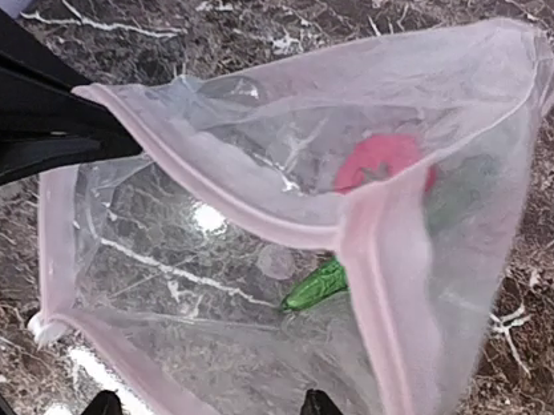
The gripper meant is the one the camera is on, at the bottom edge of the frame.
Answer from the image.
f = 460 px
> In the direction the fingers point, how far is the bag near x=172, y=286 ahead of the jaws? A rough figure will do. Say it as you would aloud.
Twenty-five centimetres.
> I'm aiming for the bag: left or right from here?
Left.
